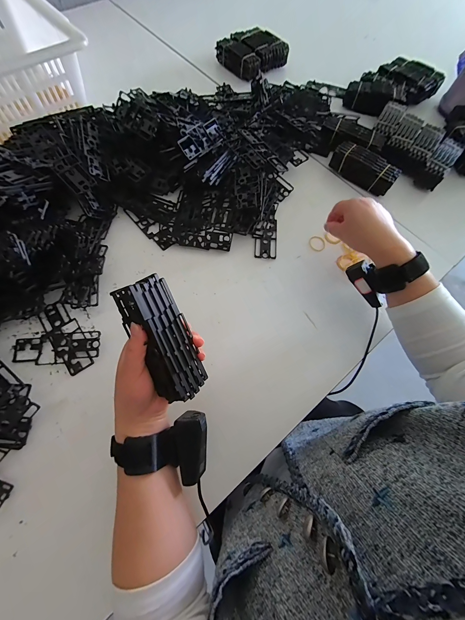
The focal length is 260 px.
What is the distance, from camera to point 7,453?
0.321 metres

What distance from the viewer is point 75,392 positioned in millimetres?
360

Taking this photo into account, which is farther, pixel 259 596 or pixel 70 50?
pixel 70 50

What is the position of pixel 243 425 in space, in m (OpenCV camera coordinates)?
(0.016, 0.175, 0.394)

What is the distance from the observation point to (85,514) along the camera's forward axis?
1.070 ft

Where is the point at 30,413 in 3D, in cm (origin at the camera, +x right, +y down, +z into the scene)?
(-26.6, 13.6, 34.1)

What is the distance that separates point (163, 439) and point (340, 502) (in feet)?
0.576

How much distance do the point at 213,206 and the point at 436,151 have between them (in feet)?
1.523

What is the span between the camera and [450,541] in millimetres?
151

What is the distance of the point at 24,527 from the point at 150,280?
0.328 metres

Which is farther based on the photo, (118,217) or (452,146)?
(452,146)

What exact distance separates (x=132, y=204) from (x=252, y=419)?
42.8 centimetres

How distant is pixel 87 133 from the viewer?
45.3 cm

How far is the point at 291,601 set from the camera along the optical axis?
0.178 m

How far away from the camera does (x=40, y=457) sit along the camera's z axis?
12.96 inches

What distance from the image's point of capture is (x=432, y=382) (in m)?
0.350

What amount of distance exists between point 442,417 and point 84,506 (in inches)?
16.14

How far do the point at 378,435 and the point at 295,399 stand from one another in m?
0.153

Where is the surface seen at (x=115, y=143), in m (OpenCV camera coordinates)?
(-0.217, -0.308, 0.481)

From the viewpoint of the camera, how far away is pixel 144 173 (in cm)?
46.7

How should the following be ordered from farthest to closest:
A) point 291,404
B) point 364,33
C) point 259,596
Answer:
point 364,33
point 291,404
point 259,596

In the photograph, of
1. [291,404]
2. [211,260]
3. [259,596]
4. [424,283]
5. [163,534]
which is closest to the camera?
[259,596]

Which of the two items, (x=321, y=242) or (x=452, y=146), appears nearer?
(x=321, y=242)
